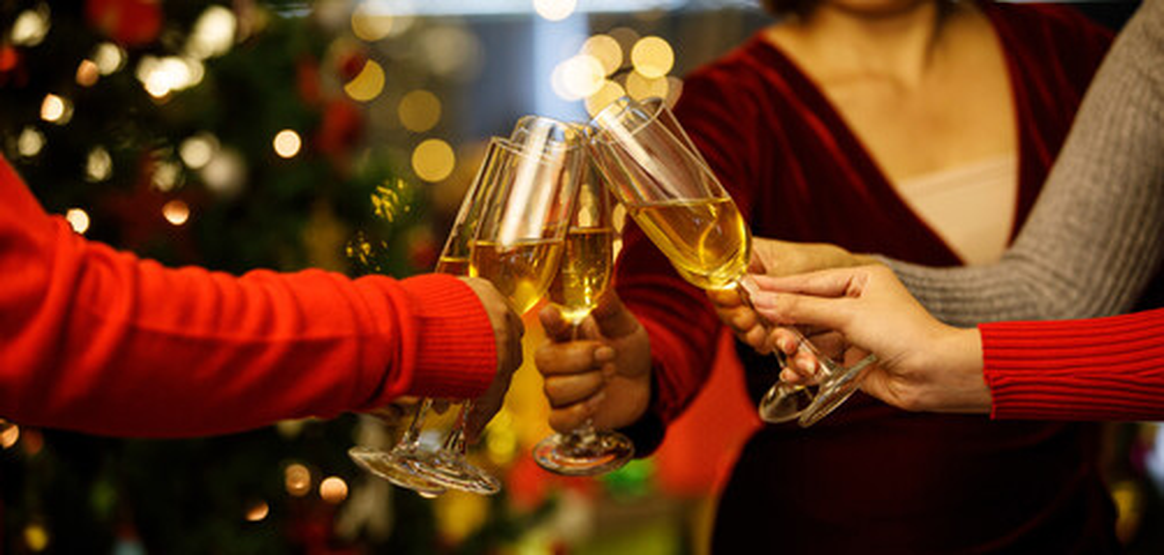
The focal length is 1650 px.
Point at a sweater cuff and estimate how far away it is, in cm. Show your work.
Location: (450, 338)
Edges: (438, 274), (461, 396)
Apparent size = √((461 - 438)² + (396 - 274)²) = 124 px
Physical size ≈ 7.5 cm
Distance = focal length × physical size / apparent size = 1650 × 7.5 / 124 = 99.8 cm
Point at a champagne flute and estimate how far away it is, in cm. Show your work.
Location: (454, 445)
Edges: (422, 491), (491, 144)
Apparent size = √((491 - 422)² + (491 - 144)²) = 354 px
Physical size ≈ 22.0 cm
Distance = focal length × physical size / apparent size = 1650 × 22.0 / 354 = 102.5 cm
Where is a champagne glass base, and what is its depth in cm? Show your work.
Location: (584, 454)
Edges: (535, 456), (632, 449)
Apparent size = √((632 - 535)² + (456 - 449)²) = 97 px
Physical size ≈ 6.6 cm
Distance = focal length × physical size / apparent size = 1650 × 6.6 / 97 = 112.3 cm
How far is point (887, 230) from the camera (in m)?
1.285
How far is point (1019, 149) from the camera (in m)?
1.301
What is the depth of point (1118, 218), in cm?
120.4
